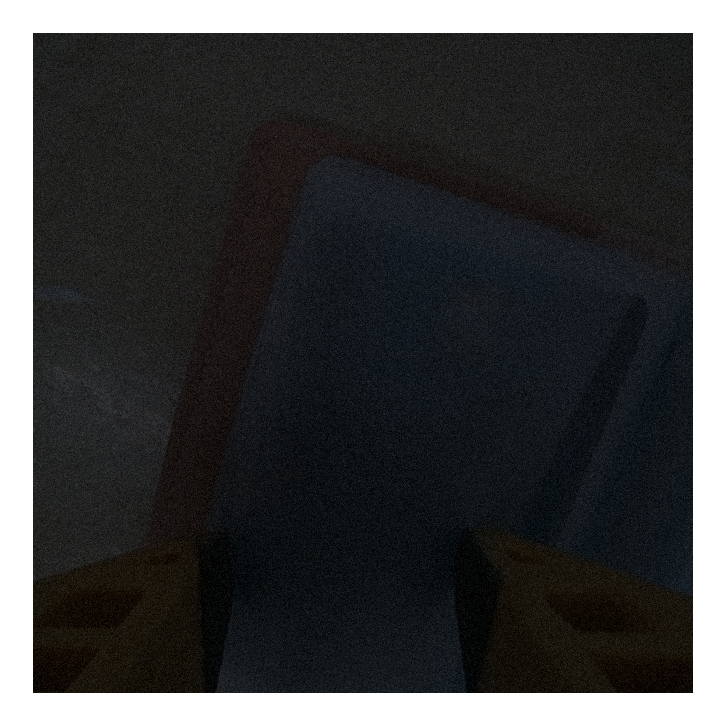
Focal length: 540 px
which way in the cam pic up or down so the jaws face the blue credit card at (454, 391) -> Up
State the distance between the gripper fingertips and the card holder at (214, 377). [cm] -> 4 centimetres
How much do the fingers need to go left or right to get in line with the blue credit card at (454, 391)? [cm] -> 2 centimetres to the right
